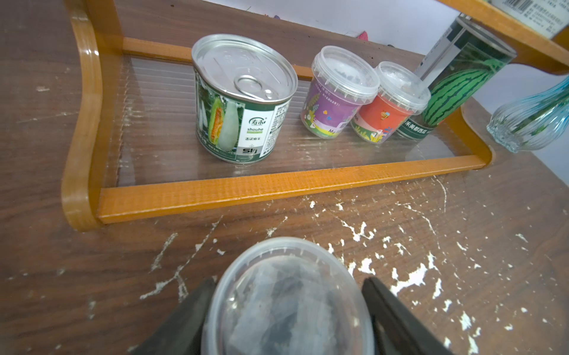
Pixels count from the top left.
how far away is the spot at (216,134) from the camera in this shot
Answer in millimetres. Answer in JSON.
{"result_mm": 151}
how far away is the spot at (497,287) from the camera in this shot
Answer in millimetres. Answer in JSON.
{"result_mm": 219}
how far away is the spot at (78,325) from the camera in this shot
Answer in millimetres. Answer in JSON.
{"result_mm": 107}
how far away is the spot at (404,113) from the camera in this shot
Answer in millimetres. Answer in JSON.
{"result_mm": 213}
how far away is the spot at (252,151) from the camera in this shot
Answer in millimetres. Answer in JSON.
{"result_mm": 165}
